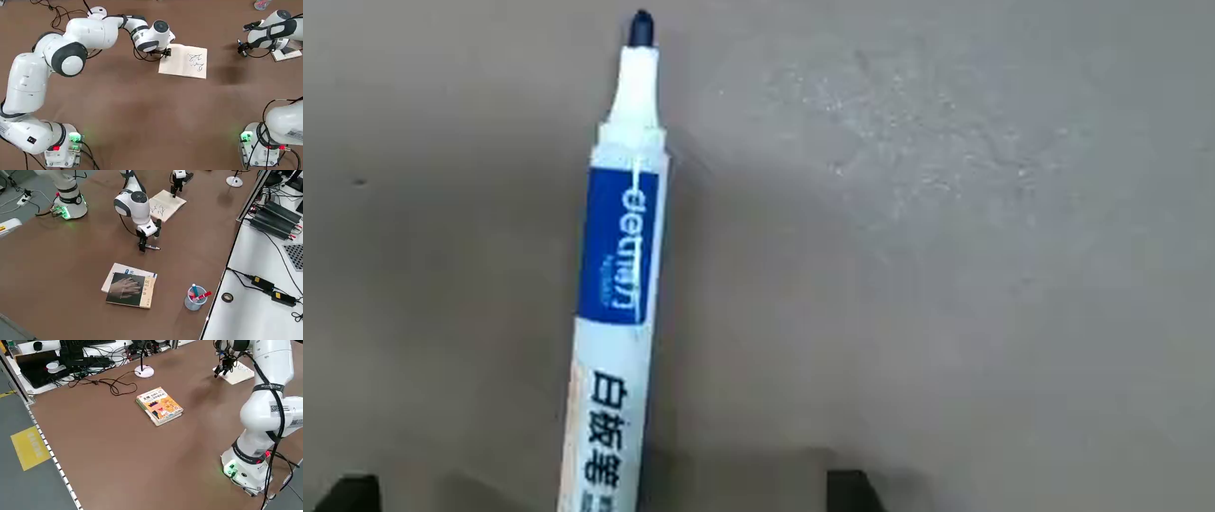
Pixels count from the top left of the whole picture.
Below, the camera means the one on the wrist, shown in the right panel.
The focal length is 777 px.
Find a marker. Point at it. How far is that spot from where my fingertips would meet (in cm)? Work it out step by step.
Where the fingertips would meet: pixel (610, 480), depth ~ 15.6 cm
Marker: pixel (611, 348), depth ~ 14.3 cm
Forward = object depth - fingertip depth = 14.3 - 15.6 = -1.3 cm
Right of the fingertips ~ 0.1 cm
Down from the fingertips ~ -2.9 cm
Distance = sqrt(forward**2 + right**2 + down**2) = sqrt((-1.3)**2 + 0.1**2 + (-2.9)**2) = 3.2 cm
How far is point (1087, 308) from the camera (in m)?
0.148
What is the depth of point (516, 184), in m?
0.155
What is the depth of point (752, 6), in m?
0.150
